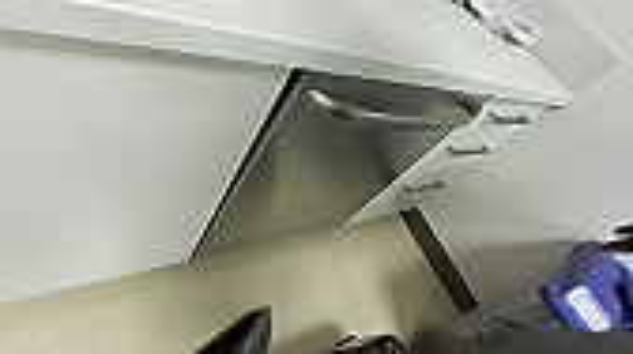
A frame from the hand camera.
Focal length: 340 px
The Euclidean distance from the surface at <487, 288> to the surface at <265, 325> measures 1595 millimetres.
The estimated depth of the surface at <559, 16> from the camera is 1146 millimetres.
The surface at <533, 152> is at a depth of 1262 millimetres.
